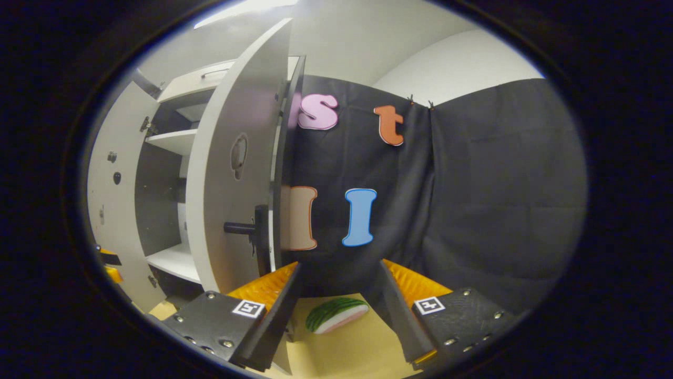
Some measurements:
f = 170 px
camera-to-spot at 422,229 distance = 0.886 m
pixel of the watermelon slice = 336,315
